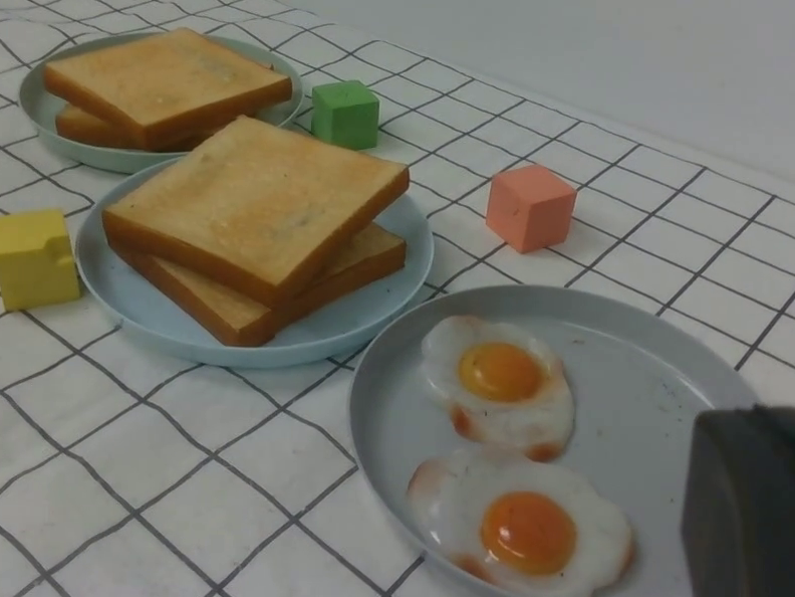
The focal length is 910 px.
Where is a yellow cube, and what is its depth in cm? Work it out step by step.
Position in the image: (34, 262)
Edge pixels: (24, 212), (42, 304)
Size in the image = sqrt((42 - 24)^2 + (304 - 212)^2) = 94 px
True size: about 4.7 cm
Distance from the camera = focal length * true size / size in the image = 910 * 4.7 / 94 = 45.5 cm
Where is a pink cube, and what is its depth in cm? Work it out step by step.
Position in the image: (529, 197)
Edge pixels: (524, 252), (537, 165)
Size in the image = sqrt((537 - 524)^2 + (252 - 165)^2) = 88 px
True size: about 5.2 cm
Distance from the camera = focal length * true size / size in the image = 910 * 5.2 / 88 = 53.8 cm
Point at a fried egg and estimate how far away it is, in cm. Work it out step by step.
Position in the image: (512, 514)
Edge pixels: (415, 473), (625, 571)
Size in the image = sqrt((625 - 415)^2 + (571 - 473)^2) = 232 px
True size: about 9.0 cm
Distance from the camera = focal length * true size / size in the image = 910 * 9.0 / 232 = 35.3 cm
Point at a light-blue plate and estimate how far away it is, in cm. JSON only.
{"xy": [346, 323], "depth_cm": 46.1}
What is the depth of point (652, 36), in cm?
61.6
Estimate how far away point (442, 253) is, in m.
0.52
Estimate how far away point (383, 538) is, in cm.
35.9
